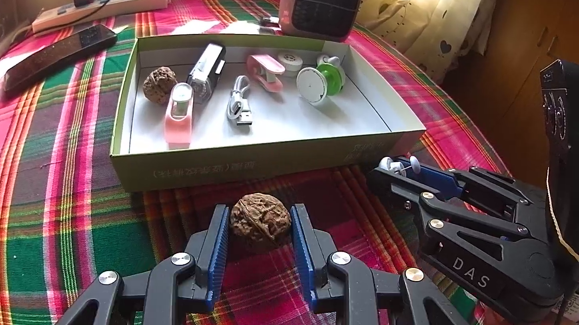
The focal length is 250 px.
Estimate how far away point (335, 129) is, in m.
0.21
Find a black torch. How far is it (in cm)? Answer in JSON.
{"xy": [206, 73], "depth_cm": 18.1}
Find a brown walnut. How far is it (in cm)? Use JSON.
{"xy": [260, 220], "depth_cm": 10.5}
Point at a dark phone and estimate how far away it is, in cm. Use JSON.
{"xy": [59, 55], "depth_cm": 19.9}
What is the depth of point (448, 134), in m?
0.26
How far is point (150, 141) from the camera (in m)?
0.16
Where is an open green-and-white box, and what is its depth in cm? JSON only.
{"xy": [219, 163], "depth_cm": 13.3}
